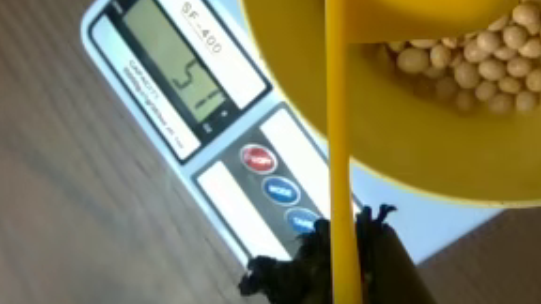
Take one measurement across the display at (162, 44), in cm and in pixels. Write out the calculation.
True size ≈ 5.0 cm
Endpoints: (134, 6), (212, 110)
Apparent size = √((212 − 134)² + (110 − 6)²) = 130 px
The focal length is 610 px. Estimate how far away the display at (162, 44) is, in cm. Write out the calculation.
Depth = focal length × true size / apparent size = 610 × 5.0 / 130 = 23.5 cm
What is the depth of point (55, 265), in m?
0.287
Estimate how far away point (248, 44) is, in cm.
21.7
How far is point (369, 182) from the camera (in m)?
0.210
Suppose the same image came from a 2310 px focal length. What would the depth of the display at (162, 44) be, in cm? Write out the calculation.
Depth = focal length × true size / apparent size = 2310 × 5.0 / 130 = 88.8 cm
